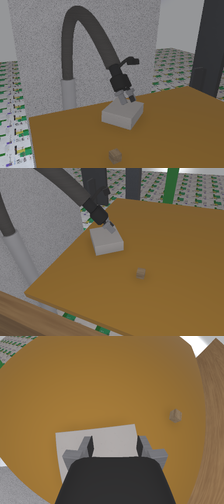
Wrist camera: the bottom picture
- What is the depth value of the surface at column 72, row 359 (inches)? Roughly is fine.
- 11 in
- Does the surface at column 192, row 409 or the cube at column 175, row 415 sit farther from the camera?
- the surface at column 192, row 409
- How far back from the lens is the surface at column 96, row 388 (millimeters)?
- 258 mm
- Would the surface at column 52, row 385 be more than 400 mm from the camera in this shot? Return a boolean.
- false
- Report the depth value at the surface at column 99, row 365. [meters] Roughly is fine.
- 0.29 m
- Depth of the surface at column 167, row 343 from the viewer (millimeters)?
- 486 mm
